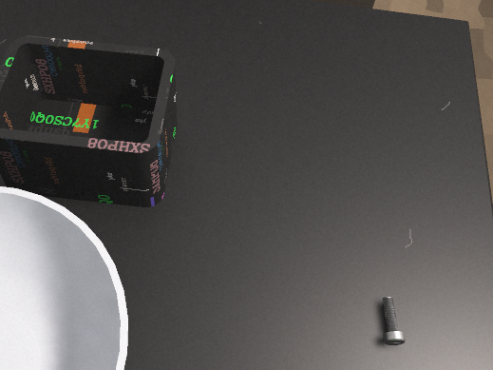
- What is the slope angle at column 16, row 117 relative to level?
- Roughly 90 deg
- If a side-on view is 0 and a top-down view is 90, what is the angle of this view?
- Roughly 59 deg
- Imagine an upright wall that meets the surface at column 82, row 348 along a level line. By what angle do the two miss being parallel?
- Roughly 47 deg
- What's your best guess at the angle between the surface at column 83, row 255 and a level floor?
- Roughly 64 deg
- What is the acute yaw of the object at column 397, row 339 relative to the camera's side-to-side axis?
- Roughly 89 deg
